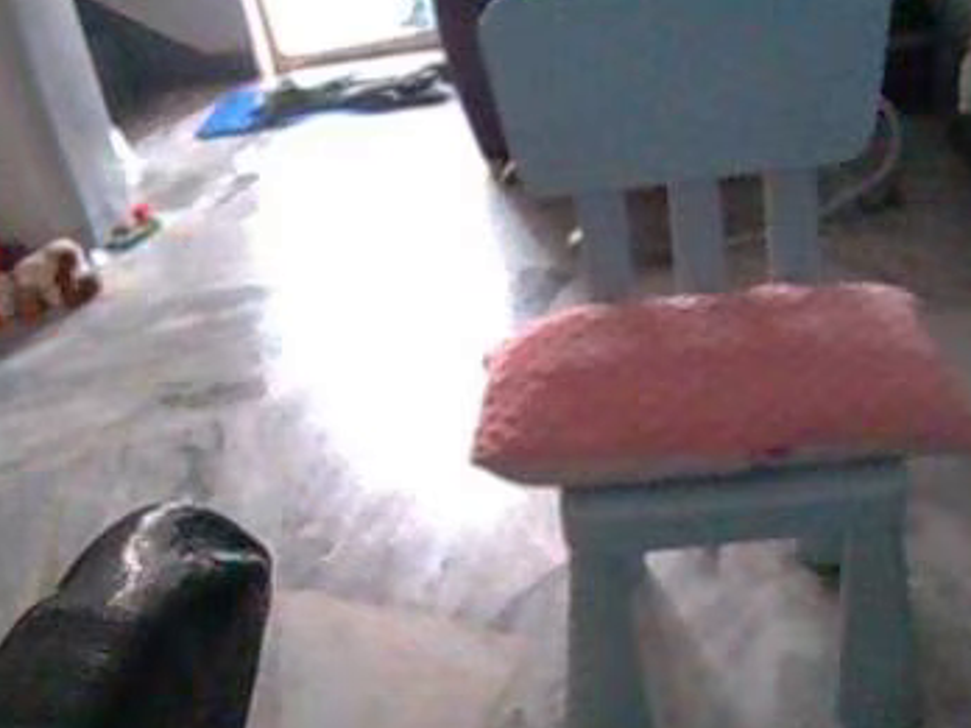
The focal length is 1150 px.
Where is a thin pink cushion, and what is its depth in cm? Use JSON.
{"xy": [777, 375], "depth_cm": 94.2}
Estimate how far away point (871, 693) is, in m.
1.05
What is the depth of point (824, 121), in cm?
102.5
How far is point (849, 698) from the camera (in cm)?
107.0
